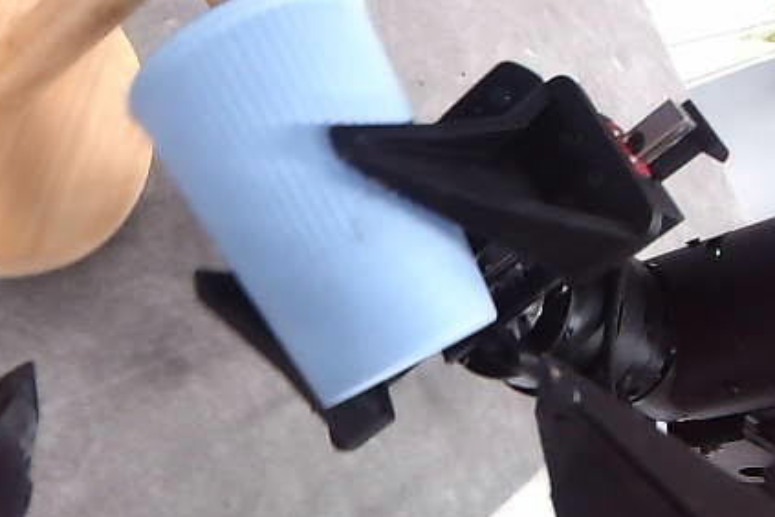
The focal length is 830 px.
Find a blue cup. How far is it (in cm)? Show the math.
Position in the image: (365, 285)
Opposite edges: (220, 5), (416, 362)
Span in pixels = √((416 − 220)² + (362 − 5)²) = 407 px
Actual span ≈ 10.8 cm
Distance from the camera = focal length × actual span / span in pixels = 830 × 10.8 / 407 = 22.0 cm
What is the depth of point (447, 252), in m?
0.230
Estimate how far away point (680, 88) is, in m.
0.851
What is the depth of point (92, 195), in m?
0.353
